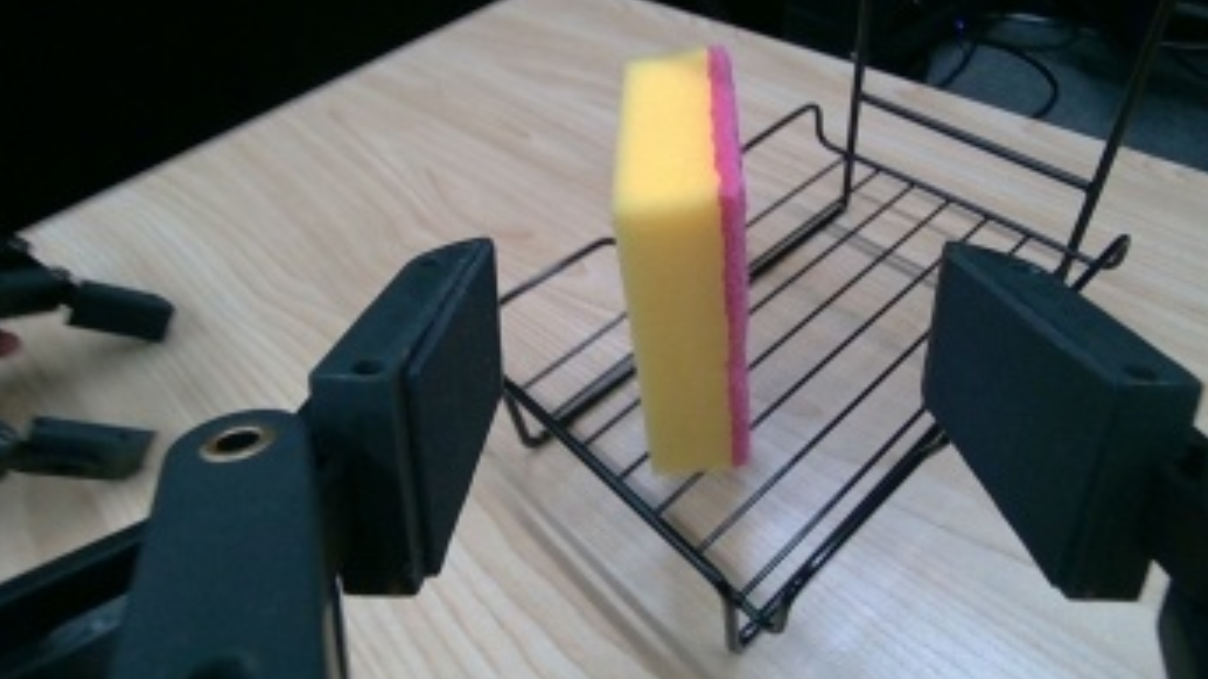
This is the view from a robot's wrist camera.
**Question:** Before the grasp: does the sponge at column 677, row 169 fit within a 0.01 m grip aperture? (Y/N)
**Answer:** N

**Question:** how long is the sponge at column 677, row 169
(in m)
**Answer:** 0.121 m, roughly.

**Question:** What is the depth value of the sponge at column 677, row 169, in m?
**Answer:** About 0.169 m from the camera.

